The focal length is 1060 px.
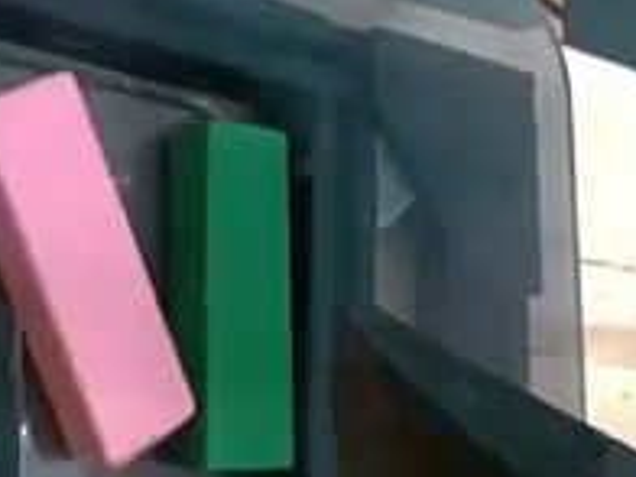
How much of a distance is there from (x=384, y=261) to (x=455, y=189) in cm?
2.8

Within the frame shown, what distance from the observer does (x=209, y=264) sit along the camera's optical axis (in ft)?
0.73

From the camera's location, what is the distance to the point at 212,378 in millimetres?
219

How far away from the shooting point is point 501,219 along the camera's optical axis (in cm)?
27.6

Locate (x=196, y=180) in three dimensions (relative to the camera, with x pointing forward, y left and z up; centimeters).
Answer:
(22.7, 2.7, 1.3)

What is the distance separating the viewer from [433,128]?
264 mm

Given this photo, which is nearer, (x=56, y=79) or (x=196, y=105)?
(x=56, y=79)

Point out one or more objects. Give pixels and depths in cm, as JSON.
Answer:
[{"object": "green bar", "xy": [225, 293], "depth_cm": 22.3}, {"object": "grey bin", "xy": [429, 92], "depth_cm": 26.4}]

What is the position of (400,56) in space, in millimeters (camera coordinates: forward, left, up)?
(257, -18, 43)

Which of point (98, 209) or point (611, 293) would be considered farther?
point (611, 293)

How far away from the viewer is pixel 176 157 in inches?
9.07

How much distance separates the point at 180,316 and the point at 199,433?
25 mm

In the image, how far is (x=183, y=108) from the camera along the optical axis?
23.5 centimetres

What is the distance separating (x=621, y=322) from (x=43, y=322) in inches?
8.29

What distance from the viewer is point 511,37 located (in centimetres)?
27.2

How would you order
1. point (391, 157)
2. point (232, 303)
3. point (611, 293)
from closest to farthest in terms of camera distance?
point (232, 303) < point (391, 157) < point (611, 293)

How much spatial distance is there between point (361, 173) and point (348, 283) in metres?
0.03

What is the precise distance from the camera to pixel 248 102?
24.1 cm
